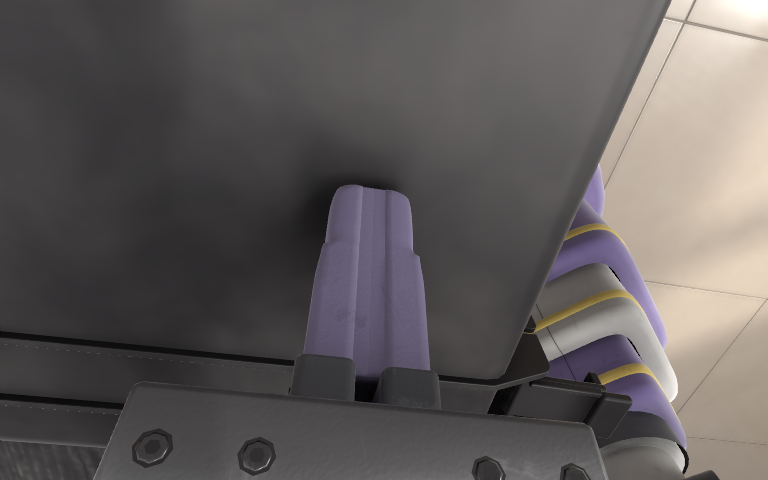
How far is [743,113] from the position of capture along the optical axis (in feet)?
3.37

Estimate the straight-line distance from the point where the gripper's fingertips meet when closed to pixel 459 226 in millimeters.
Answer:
28

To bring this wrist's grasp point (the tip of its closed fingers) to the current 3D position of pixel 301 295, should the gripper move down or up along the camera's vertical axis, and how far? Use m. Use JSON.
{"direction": "down", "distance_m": 0.026}

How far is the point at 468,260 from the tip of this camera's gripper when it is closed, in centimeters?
3.7

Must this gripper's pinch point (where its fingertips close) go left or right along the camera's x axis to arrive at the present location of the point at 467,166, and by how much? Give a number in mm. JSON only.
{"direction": "right", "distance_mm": 27}

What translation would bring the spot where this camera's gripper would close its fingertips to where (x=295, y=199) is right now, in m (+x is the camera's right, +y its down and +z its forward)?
(-0.021, -0.003, 0.003)

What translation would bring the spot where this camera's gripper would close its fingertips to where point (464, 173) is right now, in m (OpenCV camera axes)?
(0.026, -0.010, 0.000)

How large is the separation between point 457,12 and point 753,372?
6.016ft

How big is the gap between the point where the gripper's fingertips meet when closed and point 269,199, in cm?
2.8

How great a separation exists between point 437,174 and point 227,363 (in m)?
0.10

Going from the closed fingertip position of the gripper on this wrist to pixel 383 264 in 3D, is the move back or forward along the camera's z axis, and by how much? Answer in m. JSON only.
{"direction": "back", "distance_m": 0.025}

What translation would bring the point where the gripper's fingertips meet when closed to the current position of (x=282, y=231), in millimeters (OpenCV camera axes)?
(-25, 6, 8)

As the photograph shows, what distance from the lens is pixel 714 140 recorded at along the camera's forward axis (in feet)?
3.47

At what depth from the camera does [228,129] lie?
12.1 centimetres

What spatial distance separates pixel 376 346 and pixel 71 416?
0.15m

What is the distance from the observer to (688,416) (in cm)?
157.7

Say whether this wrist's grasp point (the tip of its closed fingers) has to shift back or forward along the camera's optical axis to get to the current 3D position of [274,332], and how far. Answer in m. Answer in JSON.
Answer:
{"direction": "forward", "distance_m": 0.028}

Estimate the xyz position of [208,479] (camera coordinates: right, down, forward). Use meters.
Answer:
(-0.022, 0.030, 0.058)

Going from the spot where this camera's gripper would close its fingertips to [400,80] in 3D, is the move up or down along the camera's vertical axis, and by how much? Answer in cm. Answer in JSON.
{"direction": "up", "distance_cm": 3.1}

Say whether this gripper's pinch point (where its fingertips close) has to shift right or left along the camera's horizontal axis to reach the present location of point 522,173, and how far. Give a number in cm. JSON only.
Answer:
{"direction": "right", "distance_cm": 4.2}
